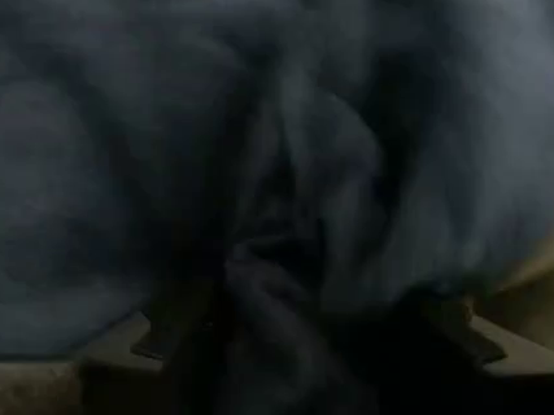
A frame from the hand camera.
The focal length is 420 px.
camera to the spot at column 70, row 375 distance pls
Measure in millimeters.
33 millimeters
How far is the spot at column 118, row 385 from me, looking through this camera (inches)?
1.7 inches
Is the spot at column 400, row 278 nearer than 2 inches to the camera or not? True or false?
false
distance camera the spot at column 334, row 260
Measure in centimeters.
8.2 centimeters
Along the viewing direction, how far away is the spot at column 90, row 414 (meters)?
0.036 meters
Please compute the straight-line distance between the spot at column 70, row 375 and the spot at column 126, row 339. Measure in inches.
1.2 inches
